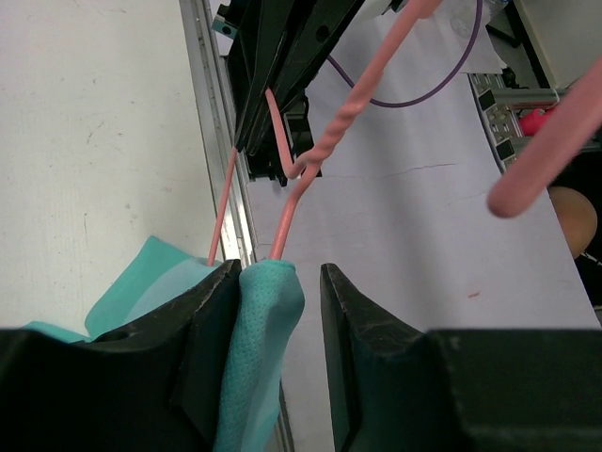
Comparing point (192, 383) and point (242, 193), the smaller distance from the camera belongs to point (192, 383).
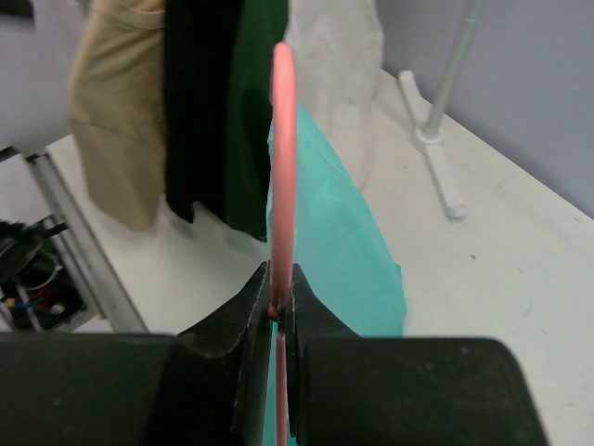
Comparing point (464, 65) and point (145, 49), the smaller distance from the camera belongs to point (145, 49).
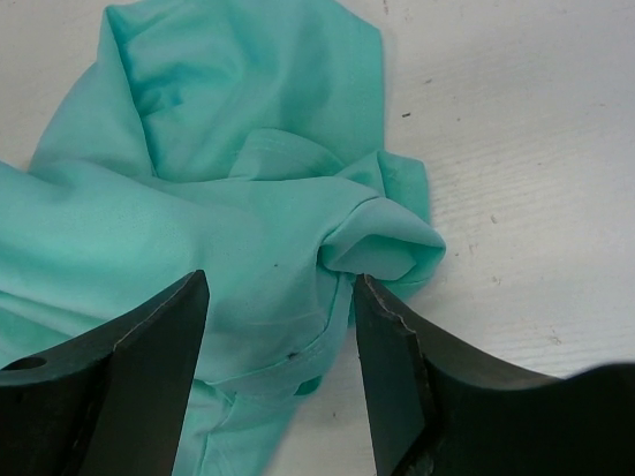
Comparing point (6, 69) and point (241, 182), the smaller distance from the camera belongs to point (241, 182).
